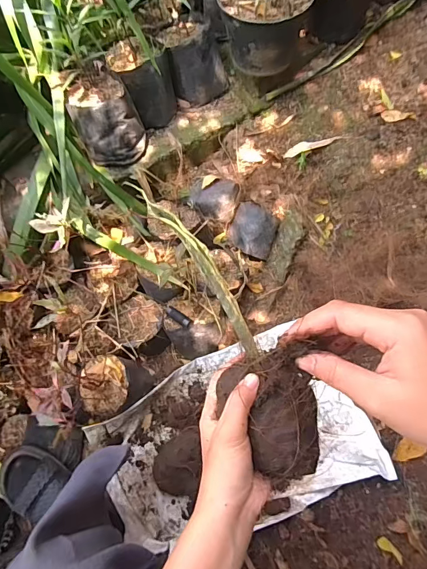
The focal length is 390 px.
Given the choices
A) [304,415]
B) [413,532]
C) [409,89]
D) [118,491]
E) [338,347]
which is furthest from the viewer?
[409,89]

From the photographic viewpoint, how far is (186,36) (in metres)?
0.83

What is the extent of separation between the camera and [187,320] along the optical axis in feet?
2.45

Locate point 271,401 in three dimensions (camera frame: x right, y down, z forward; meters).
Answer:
(0.046, 0.093, 0.304)

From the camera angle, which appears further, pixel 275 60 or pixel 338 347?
pixel 275 60

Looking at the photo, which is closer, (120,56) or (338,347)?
(338,347)

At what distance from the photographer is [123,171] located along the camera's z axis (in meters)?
0.83

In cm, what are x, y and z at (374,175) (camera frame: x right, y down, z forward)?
(33.0, -22.4, 79.6)

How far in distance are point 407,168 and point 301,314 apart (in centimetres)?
36.6

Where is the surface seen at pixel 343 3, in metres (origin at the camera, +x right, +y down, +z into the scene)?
(0.272, -0.589, 0.821)

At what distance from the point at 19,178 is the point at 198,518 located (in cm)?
77.5

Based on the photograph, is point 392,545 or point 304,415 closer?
point 304,415

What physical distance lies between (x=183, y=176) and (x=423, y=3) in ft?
2.27

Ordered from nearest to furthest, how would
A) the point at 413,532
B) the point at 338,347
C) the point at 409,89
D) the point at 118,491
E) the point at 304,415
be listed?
the point at 338,347 → the point at 304,415 → the point at 413,532 → the point at 118,491 → the point at 409,89

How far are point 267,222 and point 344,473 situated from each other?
0.50m

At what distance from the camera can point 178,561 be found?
281 mm

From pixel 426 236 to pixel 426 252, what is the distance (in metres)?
0.03

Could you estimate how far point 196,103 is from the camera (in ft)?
2.92

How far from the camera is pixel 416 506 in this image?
2.168ft

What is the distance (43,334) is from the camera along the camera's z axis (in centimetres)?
80.0

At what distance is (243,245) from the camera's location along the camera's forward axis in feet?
2.66

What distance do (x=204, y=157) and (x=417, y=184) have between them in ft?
1.51

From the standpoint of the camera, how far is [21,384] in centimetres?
72.3
